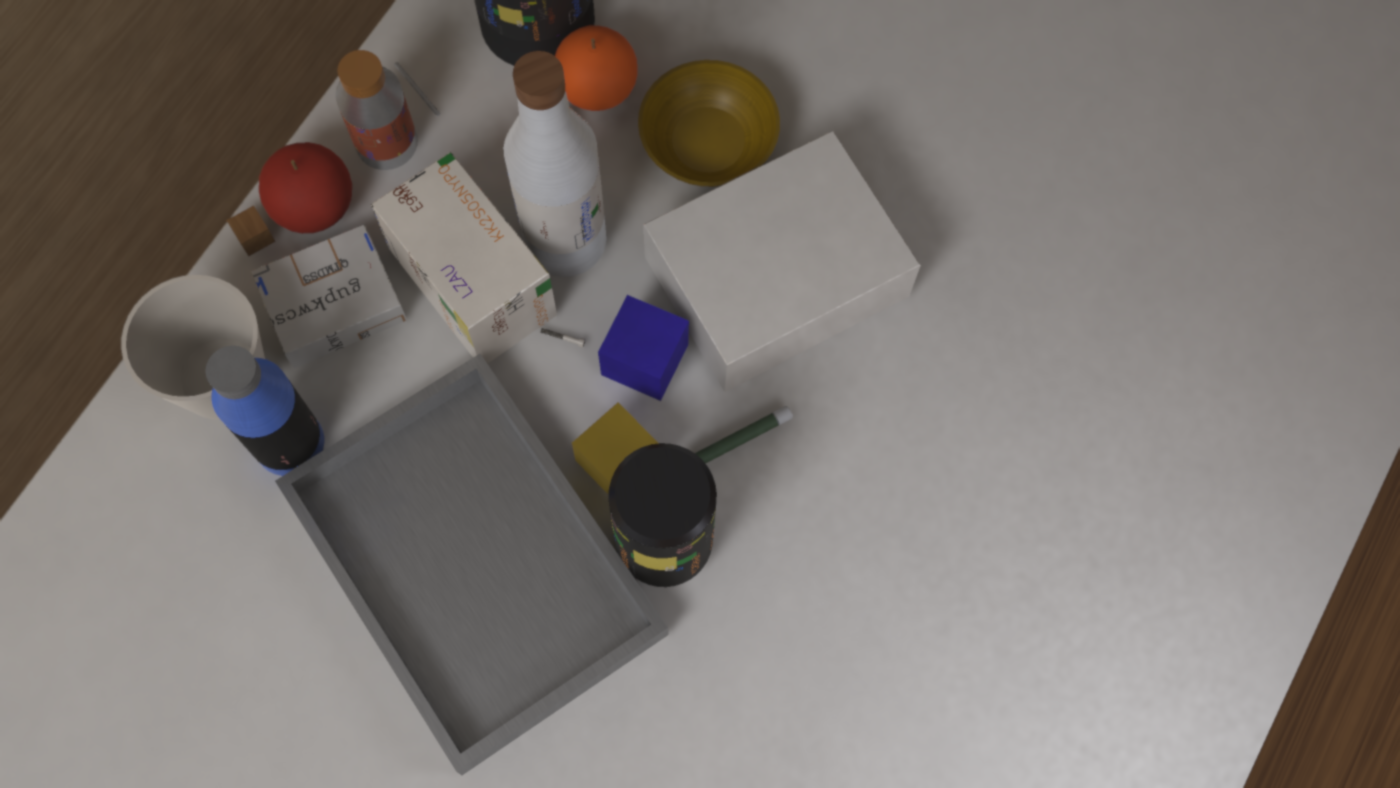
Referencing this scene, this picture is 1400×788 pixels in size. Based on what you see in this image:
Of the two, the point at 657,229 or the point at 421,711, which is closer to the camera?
the point at 421,711

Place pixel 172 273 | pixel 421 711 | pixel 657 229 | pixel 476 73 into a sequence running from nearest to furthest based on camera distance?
pixel 421 711, pixel 657 229, pixel 476 73, pixel 172 273

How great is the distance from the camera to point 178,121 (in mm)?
1580

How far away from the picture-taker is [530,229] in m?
1.06

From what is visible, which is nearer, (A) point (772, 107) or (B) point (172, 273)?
(A) point (772, 107)

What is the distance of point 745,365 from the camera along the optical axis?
3.493 feet

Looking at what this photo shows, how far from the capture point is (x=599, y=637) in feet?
3.40

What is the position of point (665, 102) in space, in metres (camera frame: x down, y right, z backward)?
(-0.215, -0.025, -1.153)

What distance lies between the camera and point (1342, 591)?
1.03 metres

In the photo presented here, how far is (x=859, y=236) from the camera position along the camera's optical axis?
1074mm

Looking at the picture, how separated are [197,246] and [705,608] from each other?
94.8 centimetres

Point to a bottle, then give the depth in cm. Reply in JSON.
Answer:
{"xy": [554, 171], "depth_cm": 98.0}

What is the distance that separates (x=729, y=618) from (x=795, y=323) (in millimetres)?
203

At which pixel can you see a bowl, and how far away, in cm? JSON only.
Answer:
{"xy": [708, 122], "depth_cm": 116.1}

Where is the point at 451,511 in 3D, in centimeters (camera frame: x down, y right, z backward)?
(8.0, -16.9, -106.2)

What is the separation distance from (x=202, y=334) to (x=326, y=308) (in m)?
0.09

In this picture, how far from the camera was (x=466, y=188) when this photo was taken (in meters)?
1.06

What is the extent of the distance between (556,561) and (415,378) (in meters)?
0.17

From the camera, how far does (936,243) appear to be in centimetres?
113.6
